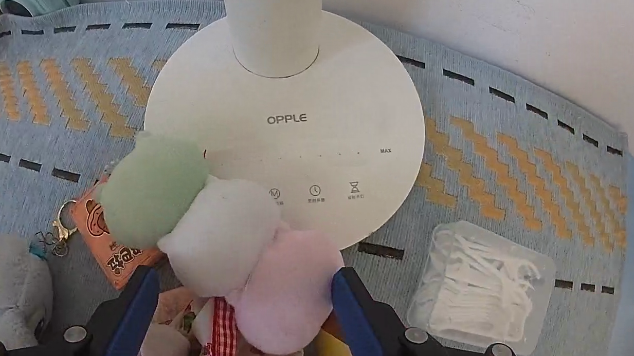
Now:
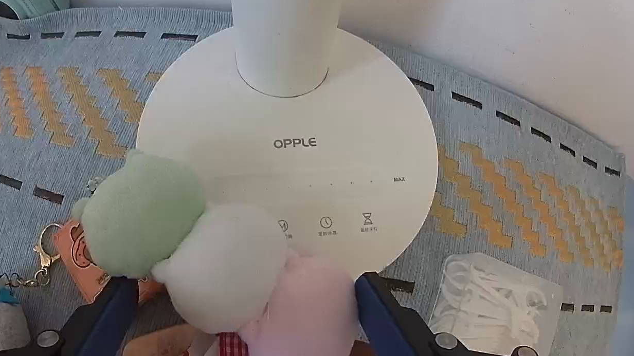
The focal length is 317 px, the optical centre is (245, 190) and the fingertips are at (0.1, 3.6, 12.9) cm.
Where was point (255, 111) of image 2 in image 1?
[250, 91]
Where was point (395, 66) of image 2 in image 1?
[384, 45]
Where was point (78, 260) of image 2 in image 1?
[93, 230]
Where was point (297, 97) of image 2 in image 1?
[290, 77]
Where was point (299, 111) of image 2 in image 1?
[291, 90]
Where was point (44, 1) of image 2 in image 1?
out of view
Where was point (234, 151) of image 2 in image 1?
[232, 128]
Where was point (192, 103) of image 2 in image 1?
[194, 86]
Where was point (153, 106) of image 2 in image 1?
[158, 90]
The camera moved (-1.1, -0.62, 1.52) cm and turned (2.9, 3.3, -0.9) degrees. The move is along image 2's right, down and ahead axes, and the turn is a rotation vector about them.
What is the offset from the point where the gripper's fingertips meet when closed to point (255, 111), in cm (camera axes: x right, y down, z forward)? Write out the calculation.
Same point in image 1: (250, 91)
Lens distortion: small
Without the rotation = (250, 91) rotated by (-2.9, -3.3, 0.9) degrees = (233, 108)
Disparity in x = 233 - 255 = -22 px
Pixels from centre = 233 - 245 = -12 px
Depth = (focal length * move right - pixels from centre * move ahead) / disparity = (317 * (-1.1) - (-12) * 1.52) / (-22) = (-348.7 - (-18.24)) / (-22) = -330.46 / (-22) = 15.0 cm
Right of the camera = (x - centre x) * depth / focal length = (255 - 245) * 15.0 / 317 = 0.5 cm
Down from the camera = (y - centre y) * depth / focal length = (111 - 190) * 15.0 / 317 = -3.7 cm
From the fingertips = (right, down, depth) - fingertips = (0.5, -3.7, 15.0) - (0.1, 3.6, 12.9) = (0.4, -7.3, 2.1) cm
Between the fingers? no
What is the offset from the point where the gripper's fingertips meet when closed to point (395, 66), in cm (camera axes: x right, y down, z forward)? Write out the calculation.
Same point in image 1: (384, 45)
Lens distortion: large, but it mostly cancels out here
Without the rotation = (384, 45) rotated by (-2.9, -3.3, 0.9) degrees = (362, 69)
Disparity in x = 362 - 395 = -33 px
Pixels from centre = 362 - 245 = 117 px
Depth = (focal length * move right - pixels from centre * move ahead) / disparity = (317 * (-1.1) - 117 * 1.52) / (-33) = (-348.7 - 177.84) / (-33) = -526.54 / (-33) = 16.0 cm
Right of the camera: about 8.7 cm
Down from the camera: about -7.2 cm
From the fingertips = (right, down, depth) - fingertips = (8.7, -7.2, 16.0) - (0.1, 3.6, 12.9) = (8.6, -10.8, 3.1) cm
Between the fingers? no
